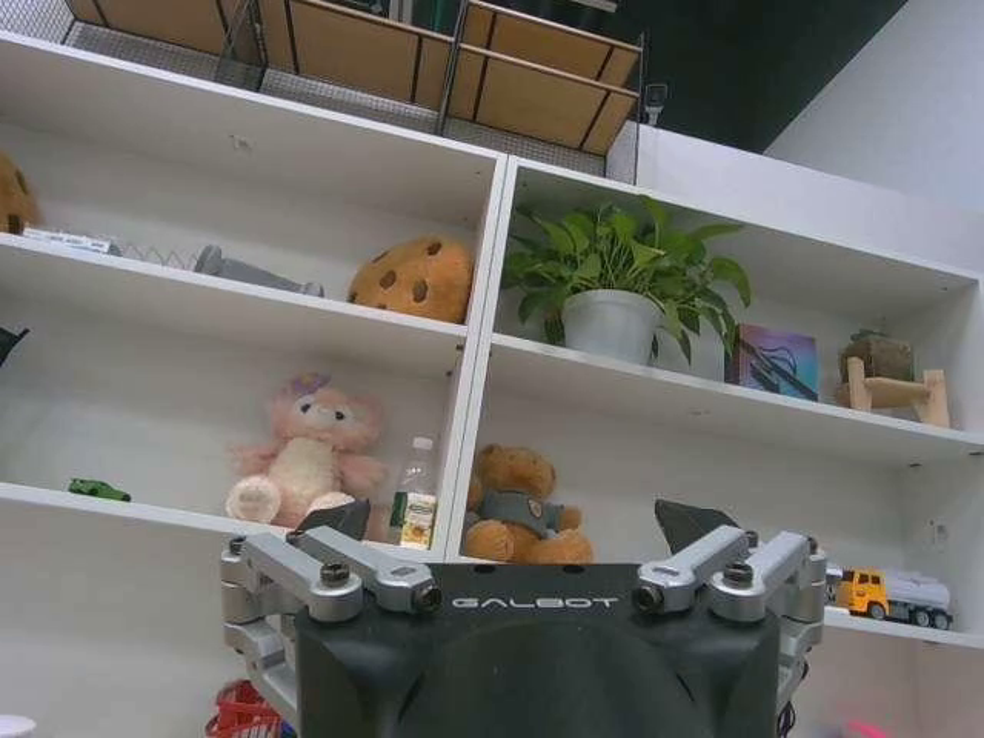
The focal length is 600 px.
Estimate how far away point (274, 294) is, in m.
0.899
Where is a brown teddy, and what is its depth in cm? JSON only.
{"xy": [525, 529], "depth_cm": 97.3}
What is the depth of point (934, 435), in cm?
105.9
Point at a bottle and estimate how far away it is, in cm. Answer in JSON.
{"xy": [415, 500], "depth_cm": 88.5}
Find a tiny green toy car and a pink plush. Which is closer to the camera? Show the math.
Tiny green toy car: pixel (94, 488), depth ≈ 81.8 cm
Pink plush: pixel (312, 468), depth ≈ 93.2 cm
Comparison: 81.8 < 93.2
Answer: tiny green toy car
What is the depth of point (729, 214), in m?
1.103
